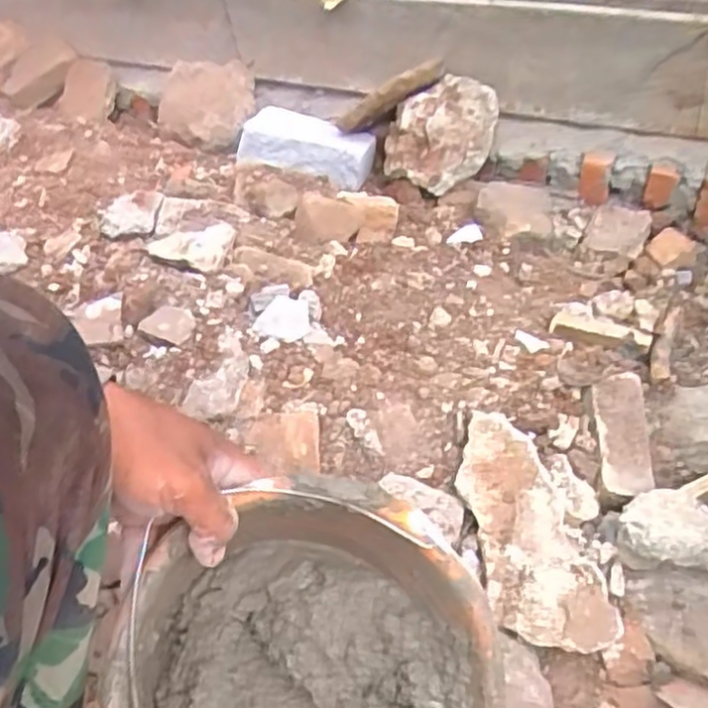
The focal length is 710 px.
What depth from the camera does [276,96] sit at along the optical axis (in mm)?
1292

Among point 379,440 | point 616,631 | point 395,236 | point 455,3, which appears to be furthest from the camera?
point 455,3

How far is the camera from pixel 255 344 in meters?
0.75

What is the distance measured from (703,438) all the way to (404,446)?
313 mm

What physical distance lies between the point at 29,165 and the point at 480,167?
65.7cm

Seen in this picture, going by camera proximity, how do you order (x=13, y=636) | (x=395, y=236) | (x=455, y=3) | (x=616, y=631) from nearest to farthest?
(x=13, y=636), (x=616, y=631), (x=395, y=236), (x=455, y=3)

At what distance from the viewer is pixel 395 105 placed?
1122 millimetres

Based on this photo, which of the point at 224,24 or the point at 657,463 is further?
the point at 224,24

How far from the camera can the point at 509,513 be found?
66.7 cm

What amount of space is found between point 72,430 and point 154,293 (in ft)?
1.65

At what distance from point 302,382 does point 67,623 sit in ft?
1.28

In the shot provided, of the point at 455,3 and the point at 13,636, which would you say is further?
the point at 455,3

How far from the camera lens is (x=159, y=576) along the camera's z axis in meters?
0.42

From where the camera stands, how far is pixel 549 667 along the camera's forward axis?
0.61m

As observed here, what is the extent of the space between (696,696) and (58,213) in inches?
34.26

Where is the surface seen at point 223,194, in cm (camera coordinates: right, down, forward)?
(-18.1, -22.1, 98.6)

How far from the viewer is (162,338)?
724 millimetres

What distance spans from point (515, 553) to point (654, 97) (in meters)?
0.79

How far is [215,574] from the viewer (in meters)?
0.52

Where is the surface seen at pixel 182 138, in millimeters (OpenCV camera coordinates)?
(-290, -365, 1204)

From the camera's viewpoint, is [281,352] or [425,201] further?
[425,201]

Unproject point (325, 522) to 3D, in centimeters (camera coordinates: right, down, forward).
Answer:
(-1.9, 11.6, 49.0)

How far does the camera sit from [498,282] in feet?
3.23
